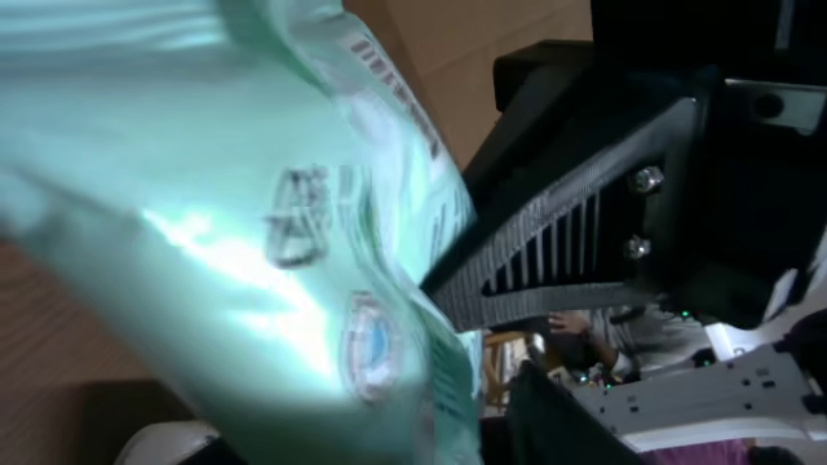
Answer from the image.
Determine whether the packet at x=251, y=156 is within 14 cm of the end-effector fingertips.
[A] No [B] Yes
[B]
